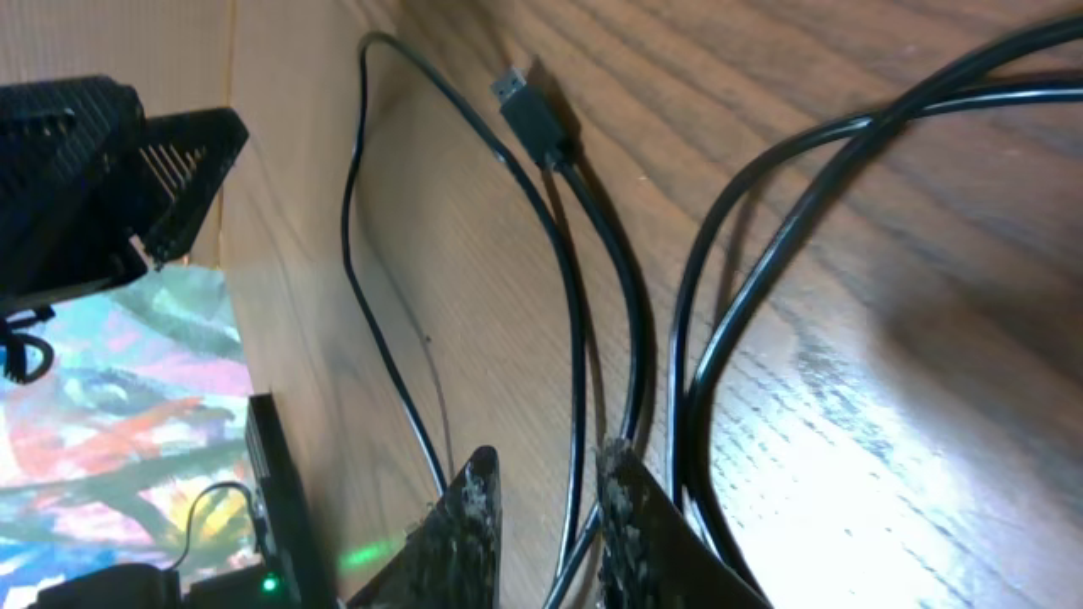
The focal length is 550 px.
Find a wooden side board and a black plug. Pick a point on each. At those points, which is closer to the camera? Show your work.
Wooden side board: pixel (897, 455), depth ≈ 10.8 cm
Black plug: pixel (528, 112), depth ≈ 18.3 cm
Comparison: 10.8 < 18.3
Answer: wooden side board
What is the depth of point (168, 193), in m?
0.237
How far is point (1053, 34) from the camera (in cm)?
8.7
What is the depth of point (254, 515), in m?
0.483
